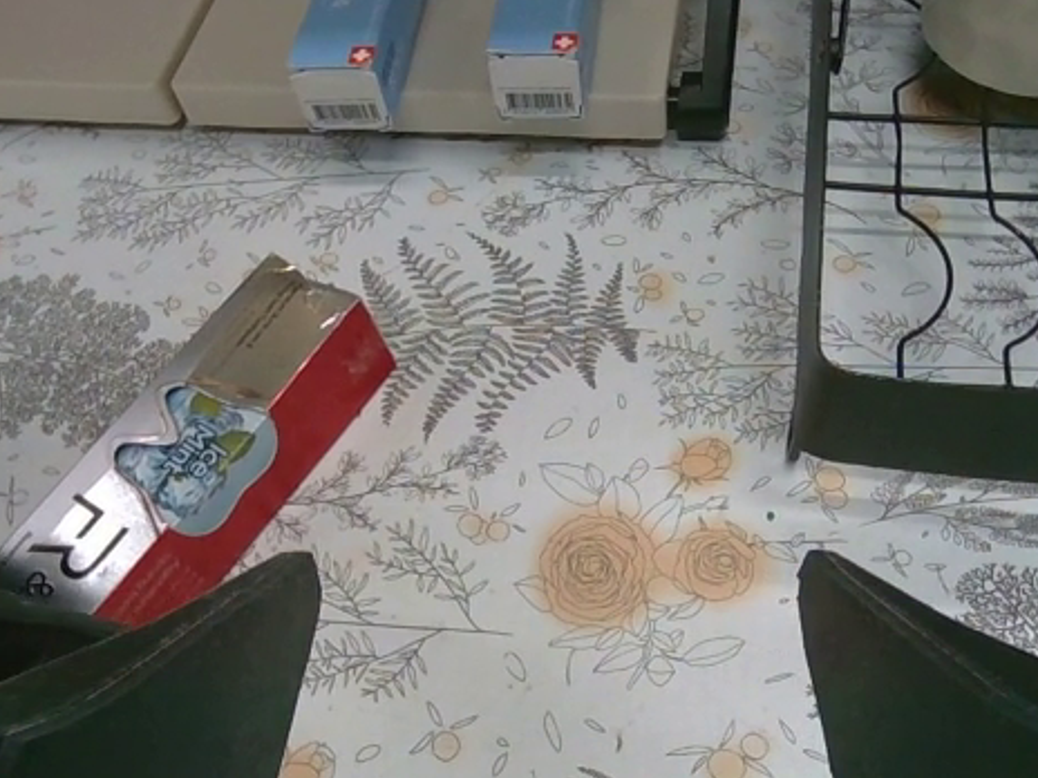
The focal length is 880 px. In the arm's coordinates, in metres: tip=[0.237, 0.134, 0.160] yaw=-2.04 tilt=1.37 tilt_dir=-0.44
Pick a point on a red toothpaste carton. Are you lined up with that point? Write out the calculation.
Red toothpaste carton: at (186, 479)
Going straight down, the gripper lands at: (610, 741)
Offset right in the picture ≈ -0.137 m
Offset up in the picture ≈ 0.078 m
Picture right, in the arm's axes = (cos(yaw), sin(yaw)) = (cos(-2.04), sin(-2.04)) = (-0.452, -0.892)
Picture up, in the arm's axes = (-sin(yaw), cos(yaw)) = (0.892, -0.452)
Move = offset right × picture right + offset up × picture up = -0.137 × (-0.452, -0.892) + 0.078 × (0.892, -0.452) = (0.132, 0.087) m
Goal = tip + move = (0.237, 0.134) + (0.132, 0.087) = (0.369, 0.221) m
Length of the move = √(0.132² + 0.087²) = 0.158 m
Lined up (within 0.02 m)? 0.158 ≥ 0.02, so no
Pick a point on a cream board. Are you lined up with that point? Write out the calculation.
Cream board: at (231, 83)
Going straight down, the gripper lands at: (610, 741)
Offset right in the picture ≈ -0.165 m
Offset up in the picture ≈ 0.285 m
Picture right, in the arm's axes = (cos(yaw), sin(yaw)) = (cos(-2.04), sin(-2.04)) = (-0.452, -0.892)
Picture up, in the arm's axes = (-sin(yaw), cos(yaw)) = (0.892, -0.452)
Move = offset right × picture right + offset up × picture up = -0.165 × (-0.452, -0.892) + 0.285 × (0.892, -0.452) = (0.329, 0.018) m
Goal = tip + move = (0.237, 0.134) + (0.329, 0.018) = (0.566, 0.152) m
Length of the move = √(0.329² + 0.018²) = 0.329 m
Lined up (within 0.02 m)? 0.329 ≥ 0.02, so no
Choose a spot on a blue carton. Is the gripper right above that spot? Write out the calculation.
Blue carton: at (350, 59)
Going straight down, the gripper lands at: (610, 741)
Offset right in the picture ≈ -0.093 m
Offset up in the picture ≈ 0.248 m
Picture right, in the arm's axes = (cos(yaw), sin(yaw)) = (cos(-2.04), sin(-2.04)) = (-0.452, -0.892)
Picture up, in the arm's axes = (-sin(yaw), cos(yaw)) = (0.892, -0.452)
Move = offset right × picture right + offset up × picture up = -0.093 × (-0.452, -0.892) + 0.248 × (0.892, -0.452) = (0.263, -0.029) m
Goal = tip + move = (0.237, 0.134) + (0.263, -0.029) = (0.500, 0.105) m
Length of the move = √(0.263² + (-0.029)²) = 0.265 m
Lined up (within 0.02 m)? 0.265 ≥ 0.02, so no
